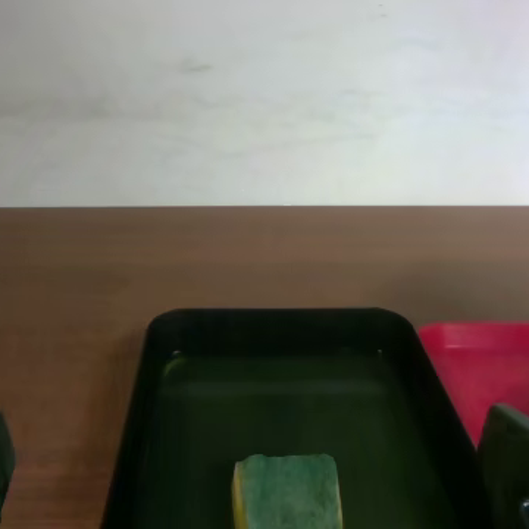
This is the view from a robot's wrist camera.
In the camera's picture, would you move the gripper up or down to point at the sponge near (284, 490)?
The gripper should go down.
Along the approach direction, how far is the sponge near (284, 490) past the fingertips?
3.7 inches in the pointing direction.
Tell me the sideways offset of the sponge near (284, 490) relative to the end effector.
0.7 inches to the right, approximately.
